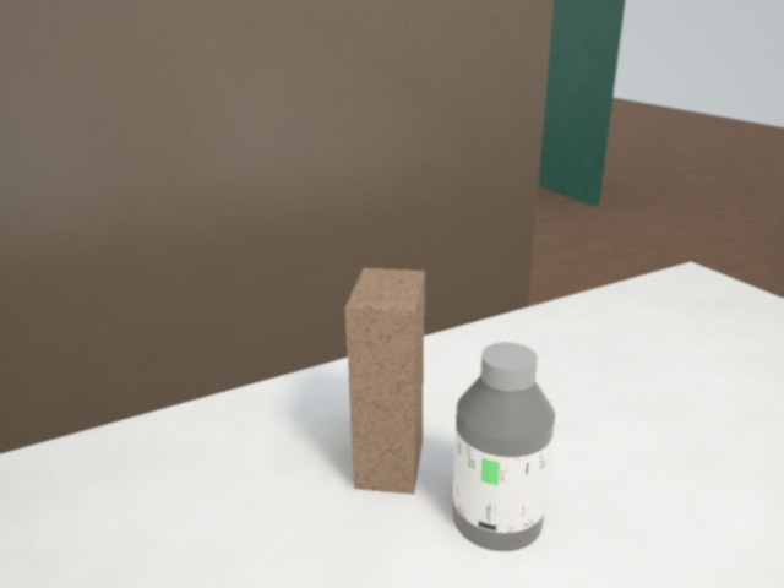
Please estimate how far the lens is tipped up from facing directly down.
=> 65 deg
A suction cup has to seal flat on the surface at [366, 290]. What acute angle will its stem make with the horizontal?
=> 90 deg
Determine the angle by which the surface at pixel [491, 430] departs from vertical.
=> 32 deg
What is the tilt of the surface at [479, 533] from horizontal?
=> 90 deg
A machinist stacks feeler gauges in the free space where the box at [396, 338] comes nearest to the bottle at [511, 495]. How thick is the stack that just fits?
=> 3cm
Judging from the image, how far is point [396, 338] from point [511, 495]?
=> 11cm
